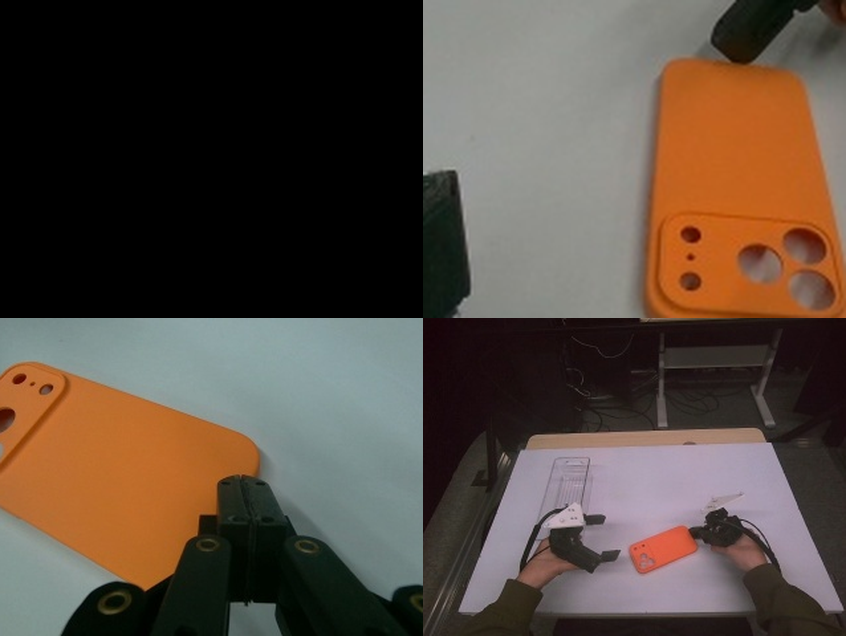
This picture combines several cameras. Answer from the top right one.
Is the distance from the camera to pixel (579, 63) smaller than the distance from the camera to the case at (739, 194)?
no
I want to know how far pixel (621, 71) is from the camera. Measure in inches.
roughly 11.6 in
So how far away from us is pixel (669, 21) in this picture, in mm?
roughly 331 mm
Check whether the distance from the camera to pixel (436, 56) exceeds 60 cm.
no
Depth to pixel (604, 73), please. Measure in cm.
roughly 29.0 cm
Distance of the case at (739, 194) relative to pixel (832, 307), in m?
roughly 0.058 m
